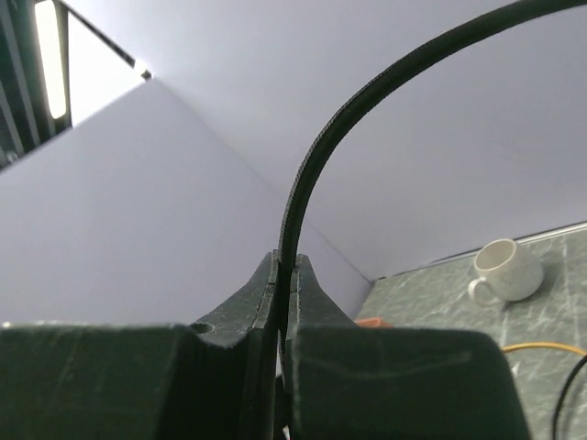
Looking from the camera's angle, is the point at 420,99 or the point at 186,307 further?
the point at 186,307

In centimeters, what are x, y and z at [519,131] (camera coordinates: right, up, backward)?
(37.0, 14.6, -60.4)

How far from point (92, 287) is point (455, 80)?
2.712 ft

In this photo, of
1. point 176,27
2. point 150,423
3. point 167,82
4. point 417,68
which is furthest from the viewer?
point 167,82

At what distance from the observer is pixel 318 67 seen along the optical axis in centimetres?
71.8

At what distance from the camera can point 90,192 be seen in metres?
0.832

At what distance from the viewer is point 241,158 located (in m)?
1.050

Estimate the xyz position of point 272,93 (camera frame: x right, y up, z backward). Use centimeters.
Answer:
(-6.3, 28.5, -82.7)

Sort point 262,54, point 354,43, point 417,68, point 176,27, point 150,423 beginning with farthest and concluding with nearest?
point 176,27 > point 262,54 > point 354,43 > point 417,68 > point 150,423

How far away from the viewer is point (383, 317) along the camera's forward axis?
36.33 inches

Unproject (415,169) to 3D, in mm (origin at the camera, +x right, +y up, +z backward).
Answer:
(246, 104, -766)

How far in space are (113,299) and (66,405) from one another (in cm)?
87.1

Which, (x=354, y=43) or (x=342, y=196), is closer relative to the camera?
(x=354, y=43)

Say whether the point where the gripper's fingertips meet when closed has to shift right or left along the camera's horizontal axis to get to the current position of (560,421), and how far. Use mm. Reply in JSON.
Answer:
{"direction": "right", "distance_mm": 325}

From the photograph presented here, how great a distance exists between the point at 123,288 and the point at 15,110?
2.587 meters

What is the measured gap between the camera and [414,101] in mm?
664

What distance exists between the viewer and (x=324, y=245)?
111.4 cm

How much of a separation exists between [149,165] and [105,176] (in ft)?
0.351

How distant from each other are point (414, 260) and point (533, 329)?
423 mm

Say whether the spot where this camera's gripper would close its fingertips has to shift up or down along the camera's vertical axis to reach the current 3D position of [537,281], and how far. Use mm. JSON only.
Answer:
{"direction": "down", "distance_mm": 88}

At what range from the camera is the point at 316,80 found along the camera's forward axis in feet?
2.431

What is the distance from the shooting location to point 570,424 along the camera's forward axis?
42.8 cm

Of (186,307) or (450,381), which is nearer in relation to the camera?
(450,381)

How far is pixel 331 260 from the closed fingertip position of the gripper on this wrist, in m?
0.973

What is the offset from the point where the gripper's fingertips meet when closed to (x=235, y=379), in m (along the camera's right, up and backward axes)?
(-0.004, -0.005, 0.098)

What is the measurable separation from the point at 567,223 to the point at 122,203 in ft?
3.112

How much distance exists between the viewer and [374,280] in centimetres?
113.6
